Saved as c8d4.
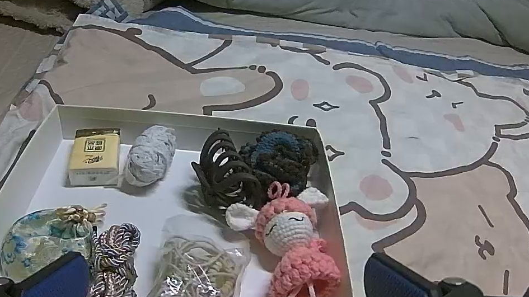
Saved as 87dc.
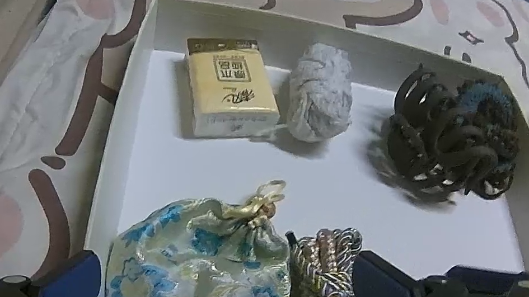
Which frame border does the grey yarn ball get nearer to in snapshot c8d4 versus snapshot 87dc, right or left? left
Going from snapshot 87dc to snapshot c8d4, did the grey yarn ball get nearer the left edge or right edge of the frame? left edge
